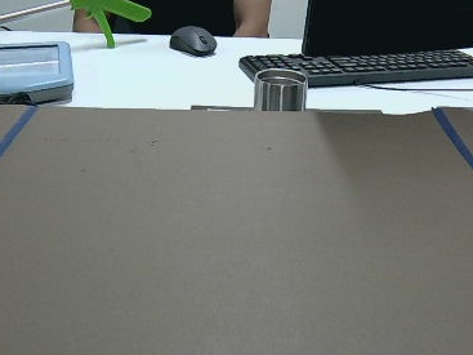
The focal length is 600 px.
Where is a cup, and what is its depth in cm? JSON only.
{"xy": [279, 87], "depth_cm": 62.2}
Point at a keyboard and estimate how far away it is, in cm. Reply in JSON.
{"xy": [437, 63], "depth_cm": 106.7}
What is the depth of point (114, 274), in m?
0.35
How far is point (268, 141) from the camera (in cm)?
53.4
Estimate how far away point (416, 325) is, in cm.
32.5
